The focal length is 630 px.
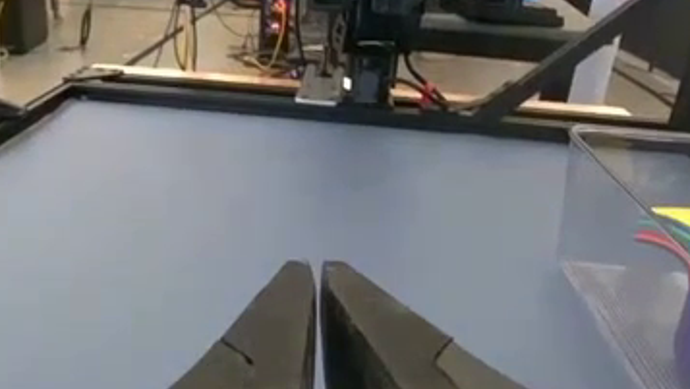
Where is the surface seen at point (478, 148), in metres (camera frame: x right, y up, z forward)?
(0.143, 0.051, 0.708)

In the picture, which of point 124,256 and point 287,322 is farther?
point 124,256

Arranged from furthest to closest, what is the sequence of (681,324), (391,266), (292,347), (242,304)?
(391,266), (242,304), (681,324), (292,347)

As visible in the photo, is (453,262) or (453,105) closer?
(453,262)

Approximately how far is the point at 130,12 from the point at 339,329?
5.61 m

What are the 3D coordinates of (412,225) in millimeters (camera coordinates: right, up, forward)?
(53, -25, 520)

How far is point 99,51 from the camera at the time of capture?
4.21 metres

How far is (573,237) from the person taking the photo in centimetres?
46.5

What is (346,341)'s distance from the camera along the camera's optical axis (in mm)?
85

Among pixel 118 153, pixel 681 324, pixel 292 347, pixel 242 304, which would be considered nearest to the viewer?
pixel 292 347

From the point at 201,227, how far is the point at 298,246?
7.8cm

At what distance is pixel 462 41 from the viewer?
1.11 metres

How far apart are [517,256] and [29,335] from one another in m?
0.35

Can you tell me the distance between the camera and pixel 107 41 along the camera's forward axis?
173.72 inches

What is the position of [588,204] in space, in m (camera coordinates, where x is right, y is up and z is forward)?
(0.157, -0.006, 0.435)

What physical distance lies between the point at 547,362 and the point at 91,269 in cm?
29.2

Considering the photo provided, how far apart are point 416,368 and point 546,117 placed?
772mm

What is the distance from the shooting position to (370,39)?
72.0 centimetres

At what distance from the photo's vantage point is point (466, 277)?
0.46 metres

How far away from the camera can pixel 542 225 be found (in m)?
0.55

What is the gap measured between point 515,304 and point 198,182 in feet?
0.92

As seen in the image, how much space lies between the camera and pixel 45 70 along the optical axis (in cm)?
374.9

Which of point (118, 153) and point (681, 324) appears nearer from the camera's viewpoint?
point (681, 324)
